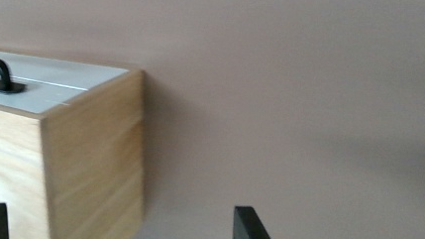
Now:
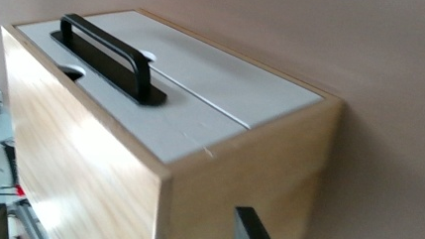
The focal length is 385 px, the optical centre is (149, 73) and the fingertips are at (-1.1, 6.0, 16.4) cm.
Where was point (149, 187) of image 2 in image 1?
[31, 130]
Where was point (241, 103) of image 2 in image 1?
[78, 81]
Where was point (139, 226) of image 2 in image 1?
[28, 166]
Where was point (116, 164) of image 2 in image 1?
[2, 130]
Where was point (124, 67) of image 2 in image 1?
out of view
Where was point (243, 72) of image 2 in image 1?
[74, 67]
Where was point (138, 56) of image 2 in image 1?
out of view
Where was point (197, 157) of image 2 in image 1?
[58, 107]
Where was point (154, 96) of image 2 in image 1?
[16, 88]
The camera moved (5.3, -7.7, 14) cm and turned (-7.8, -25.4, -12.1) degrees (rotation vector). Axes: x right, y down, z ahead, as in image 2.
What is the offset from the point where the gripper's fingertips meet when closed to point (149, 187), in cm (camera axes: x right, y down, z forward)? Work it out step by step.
Match in image 1: (31, 130)
Lens distortion: small
Without the rotation = (31, 130) rotated by (7.8, 25.4, 12.1) degrees = (201, 69)
Disparity in y = 69 - 187 = -118 px
Pixels from centre = 69 - 73 = -4 px
Depth = (focal length · move down - pixels from centre · move ahead) / disparity = (385 · (-7.7) - (-4) · 14) / (-118) = (-2964.5 - (-56)) / (-118) = -2908.5 / (-118) = 24.6 cm
Right of the camera = (x - centre x) · depth / focal length = (149 - 149) · 24.6 / 385 = 0.0 cm
Down from the camera = (y - centre y) · depth / focal length = (187 - 73) · 24.6 / 385 = 7.3 cm
Offset = (right, down, depth) - fingertips = (0.0, 7.3, 24.6) - (-1.1, 6.0, 16.4) = (1.1, 1.3, 8.2) cm
Would the fingertips close on that exact spot? no
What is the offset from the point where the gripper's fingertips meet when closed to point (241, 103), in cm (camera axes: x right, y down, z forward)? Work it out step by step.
Match in image 1: (78, 81)
Lens distortion: small
Without the rotation = (78, 81) rotated by (7.8, 25.4, 12.1) degrees = (257, 31)
Disparity in y = 31 - 103 = -72 px
Pixels from centre = 31 - 73 = -42 px
Depth = (focal length · move down - pixels from centre · move ahead) / disparity = (385 · (-7.7) - (-42) · 14) / (-72) = (-2964.5 - (-588)) / (-72) = -2376.5 / (-72) = 33.0 cm
Right of the camera = (x - centre x) · depth / focal length = (241 - 149) · 33.0 / 385 = 7.9 cm
Down from the camera = (y - centre y) · depth / focal length = (103 - 73) · 33.0 / 385 = 2.6 cm
Offset = (right, down, depth) - fingertips = (7.9, 2.6, 33.0) - (-1.1, 6.0, 16.4) = (9.0, -3.4, 16.6) cm
Would the fingertips close on that exact spot? no
